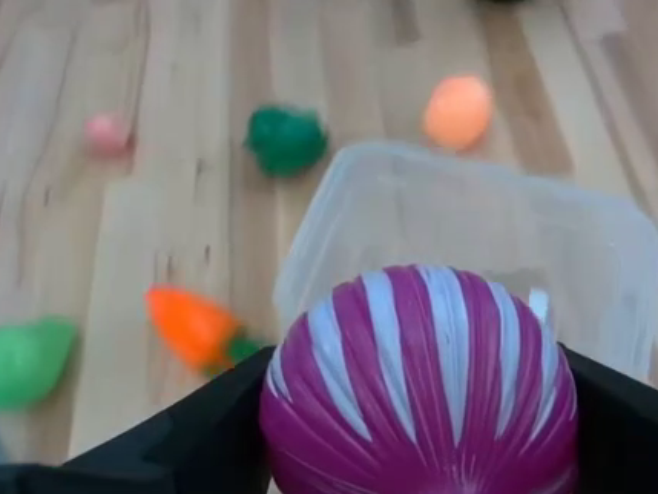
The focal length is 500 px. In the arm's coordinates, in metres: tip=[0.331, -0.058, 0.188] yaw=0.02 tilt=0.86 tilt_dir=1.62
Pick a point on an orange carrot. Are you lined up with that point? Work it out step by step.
Orange carrot: pixel (192, 326)
Where the gripper would land if it went straight down: (408, 368)
Gap right in the picture ≈ -0.114 m
Gap up in the picture ≈ 0.081 m
Picture right, in the arm's axes = (cos(yaw), sin(yaw)) = (cos(0.02), sin(0.02)) = (1.000, 0.020)
Picture up, in the arm's axes = (-sin(yaw), cos(yaw)) = (-0.020, 1.000)
Move = gap right × picture right + gap up × picture up = -0.114 × (1.000, 0.020) + 0.081 × (-0.020, 1.000) = (-0.116, 0.079) m
New position = tip + move = (0.331, -0.058) + (-0.116, 0.079) = (0.215, 0.021) m
Length of the move = √((-0.116)² + 0.079²) = 0.140 m
Lined up (within 0.02 m)? 0.140 ≥ 0.02, so no
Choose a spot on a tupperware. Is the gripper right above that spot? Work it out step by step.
Tupperware: pixel (480, 217)
Where the gripper would land if it went straight down: (408, 368)
Gap right in the picture ≈ 0.067 m
Gap up in the picture ≈ 0.176 m
Picture right, in the arm's axes = (cos(yaw), sin(yaw)) = (cos(0.02), sin(0.02)) = (1.000, 0.020)
Picture up, in the arm's axes = (-sin(yaw), cos(yaw)) = (-0.020, 1.000)
Move = gap right × picture right + gap up × picture up = 0.067 × (1.000, 0.020) + 0.176 × (-0.020, 1.000) = (0.063, 0.177) m
New position = tip + move = (0.331, -0.058) + (0.063, 0.177) = (0.394, 0.119) m
Length of the move = √(0.063² + 0.177²) = 0.188 m
Lined up (within 0.02 m)? 0.188 ≥ 0.02, so no
